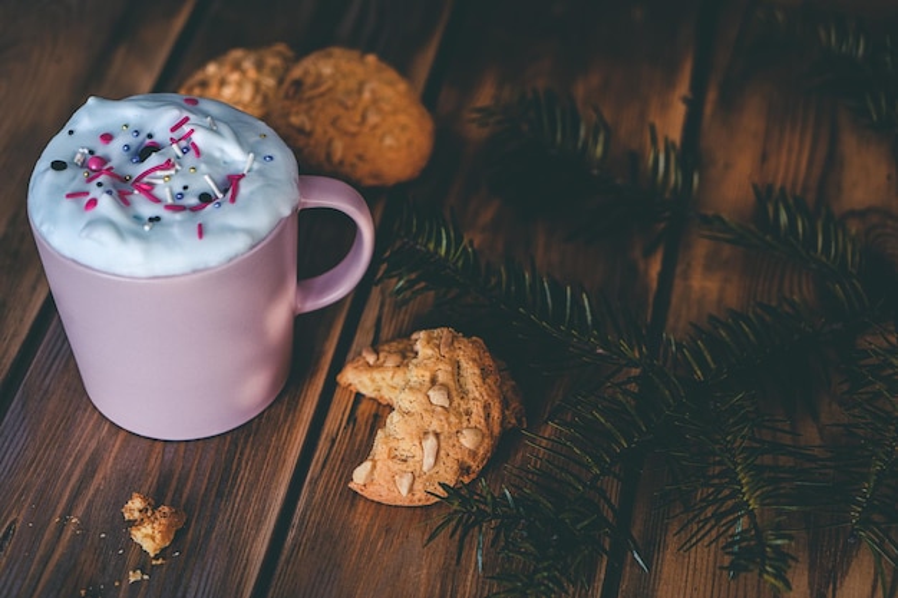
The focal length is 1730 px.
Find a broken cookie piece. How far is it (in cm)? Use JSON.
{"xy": [431, 413], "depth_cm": 59.2}
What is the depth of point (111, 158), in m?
0.565
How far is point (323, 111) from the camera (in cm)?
66.8
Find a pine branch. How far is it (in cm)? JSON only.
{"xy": [505, 291], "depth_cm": 62.0}
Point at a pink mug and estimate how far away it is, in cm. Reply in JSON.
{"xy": [201, 326], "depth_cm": 56.3}
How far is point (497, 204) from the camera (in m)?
0.702
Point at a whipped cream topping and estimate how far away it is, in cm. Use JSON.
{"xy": [159, 185], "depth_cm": 55.4}
